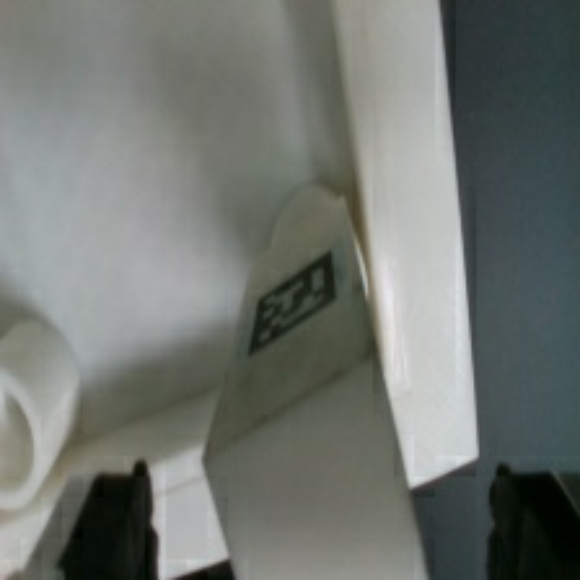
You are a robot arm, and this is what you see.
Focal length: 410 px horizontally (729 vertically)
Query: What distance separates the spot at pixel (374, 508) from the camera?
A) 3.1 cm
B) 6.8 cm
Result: B)
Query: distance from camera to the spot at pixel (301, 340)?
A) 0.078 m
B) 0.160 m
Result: A)
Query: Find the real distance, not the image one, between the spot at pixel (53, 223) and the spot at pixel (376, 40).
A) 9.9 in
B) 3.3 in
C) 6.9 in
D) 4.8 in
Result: D)
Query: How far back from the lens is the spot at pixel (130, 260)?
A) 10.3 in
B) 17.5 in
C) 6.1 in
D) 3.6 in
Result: C)
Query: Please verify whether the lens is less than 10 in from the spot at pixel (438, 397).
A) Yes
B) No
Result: A)
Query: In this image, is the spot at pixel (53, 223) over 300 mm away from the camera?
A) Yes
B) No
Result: B)
